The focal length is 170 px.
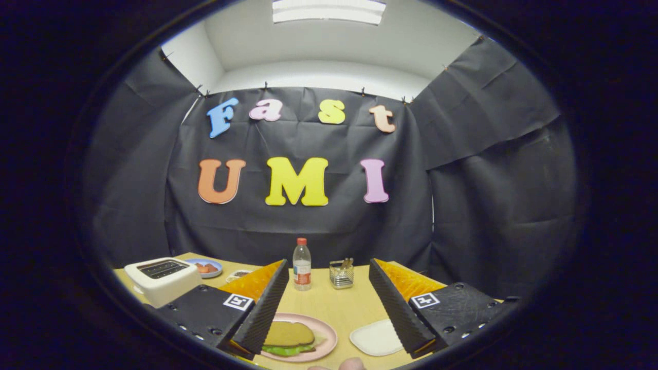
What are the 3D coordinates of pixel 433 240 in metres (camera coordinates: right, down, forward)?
(0.688, 0.418, 0.944)

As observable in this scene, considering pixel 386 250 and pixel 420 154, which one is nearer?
pixel 386 250

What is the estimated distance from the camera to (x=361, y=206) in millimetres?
966

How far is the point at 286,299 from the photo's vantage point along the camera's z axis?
1.289ft

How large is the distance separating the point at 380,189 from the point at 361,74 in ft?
4.743

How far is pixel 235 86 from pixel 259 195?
1.260 metres

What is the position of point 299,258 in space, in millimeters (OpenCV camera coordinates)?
(-111, 264, 489)

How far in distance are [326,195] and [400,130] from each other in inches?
31.05

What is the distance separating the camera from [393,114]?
3.810 feet

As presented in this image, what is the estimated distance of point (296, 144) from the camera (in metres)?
0.980

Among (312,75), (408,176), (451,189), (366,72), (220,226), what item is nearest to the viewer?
(220,226)

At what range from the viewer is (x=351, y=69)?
1.366 metres

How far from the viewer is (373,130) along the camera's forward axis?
3.588ft

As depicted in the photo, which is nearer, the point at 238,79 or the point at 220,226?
the point at 220,226

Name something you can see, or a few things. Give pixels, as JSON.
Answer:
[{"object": "water bottle", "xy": [302, 264]}, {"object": "small clear holder", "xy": [341, 274]}, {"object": "white toaster", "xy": [162, 280]}, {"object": "white tray", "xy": [375, 337]}, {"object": "leafy greens", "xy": [285, 351]}, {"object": "pink plate", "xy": [329, 336]}]

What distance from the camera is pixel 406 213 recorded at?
997 millimetres

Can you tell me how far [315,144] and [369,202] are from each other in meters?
0.535

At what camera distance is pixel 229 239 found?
74.7 centimetres
